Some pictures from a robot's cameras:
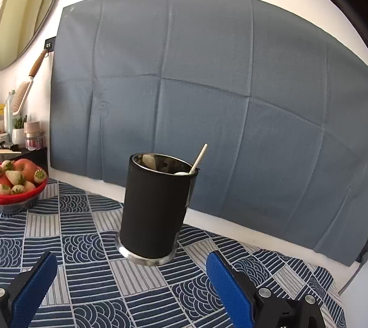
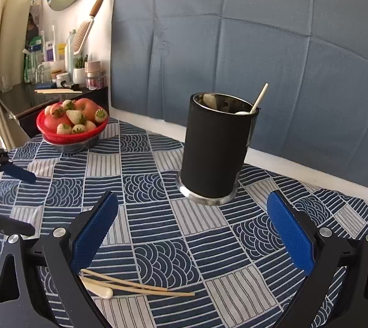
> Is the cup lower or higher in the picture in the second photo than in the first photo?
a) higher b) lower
a
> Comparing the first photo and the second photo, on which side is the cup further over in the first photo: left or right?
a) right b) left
b
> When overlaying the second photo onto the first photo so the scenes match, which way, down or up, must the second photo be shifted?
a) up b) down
b
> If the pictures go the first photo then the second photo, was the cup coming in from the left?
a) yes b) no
a
